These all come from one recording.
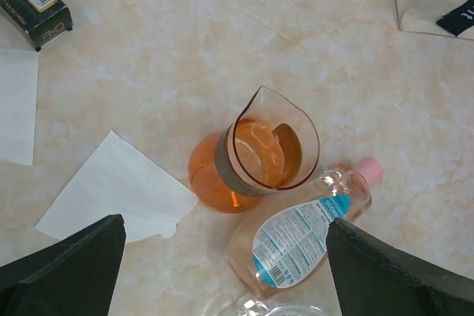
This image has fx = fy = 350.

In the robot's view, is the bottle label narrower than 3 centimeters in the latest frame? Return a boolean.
false
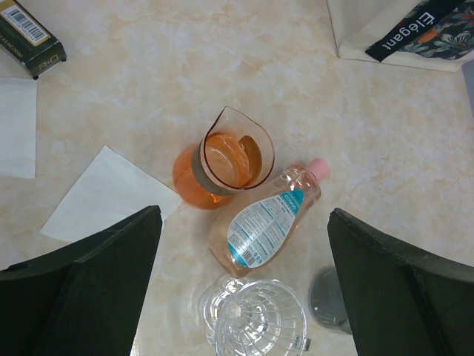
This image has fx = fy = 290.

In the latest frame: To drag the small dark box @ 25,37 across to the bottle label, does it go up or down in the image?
down
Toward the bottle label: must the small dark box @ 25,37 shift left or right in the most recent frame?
right
